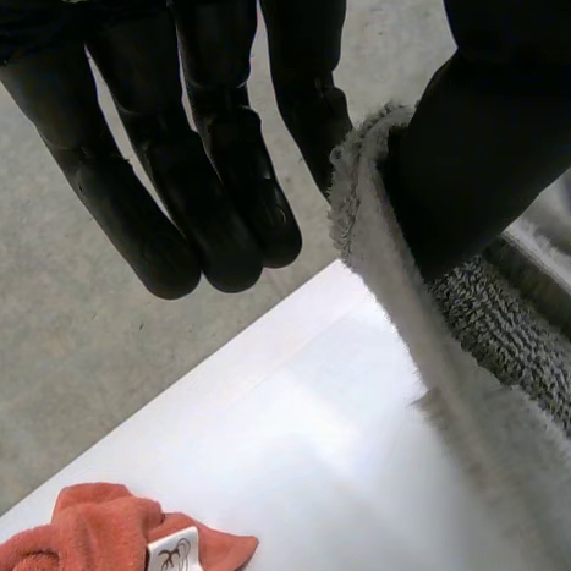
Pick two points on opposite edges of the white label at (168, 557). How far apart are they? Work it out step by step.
Real size ≈ 3.3 cm
Endpoints: (150, 560), (197, 554)
Size in pixels = √((197 − 150)² + (560 − 554)²) = 47 px
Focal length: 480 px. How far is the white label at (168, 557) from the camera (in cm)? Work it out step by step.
Distance from the camera = focal length × real size / size in pixels = 480 × 3.3 / 47 = 33.7 cm
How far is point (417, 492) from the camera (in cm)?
33.5
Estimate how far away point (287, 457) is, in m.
0.437
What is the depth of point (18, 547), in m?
0.331
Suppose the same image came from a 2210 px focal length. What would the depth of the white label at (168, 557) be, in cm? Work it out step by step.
Distance from the camera = focal length × real size / size in pixels = 2210 × 3.3 / 47 = 155.2 cm
